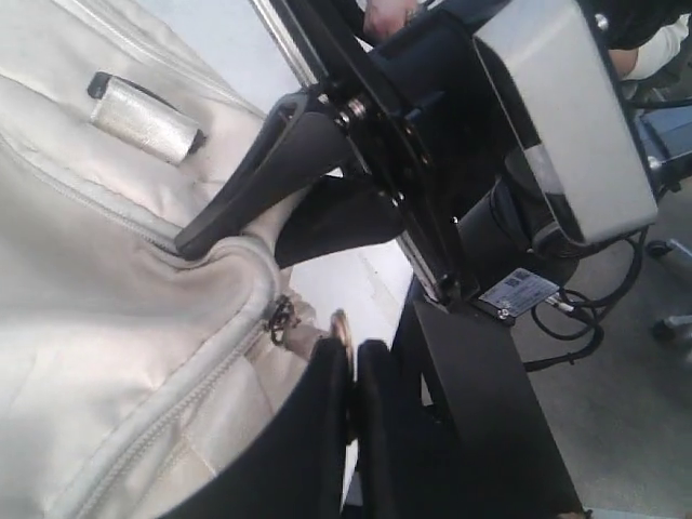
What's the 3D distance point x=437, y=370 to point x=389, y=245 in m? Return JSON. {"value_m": 0.120}
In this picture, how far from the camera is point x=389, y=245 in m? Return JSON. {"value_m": 0.501}
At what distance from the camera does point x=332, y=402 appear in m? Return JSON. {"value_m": 0.089}
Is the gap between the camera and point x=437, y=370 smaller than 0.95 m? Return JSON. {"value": true}
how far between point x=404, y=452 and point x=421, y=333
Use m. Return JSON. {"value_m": 0.399}
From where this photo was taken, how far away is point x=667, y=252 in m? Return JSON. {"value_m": 2.251}
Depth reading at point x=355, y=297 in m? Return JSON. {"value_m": 0.453}
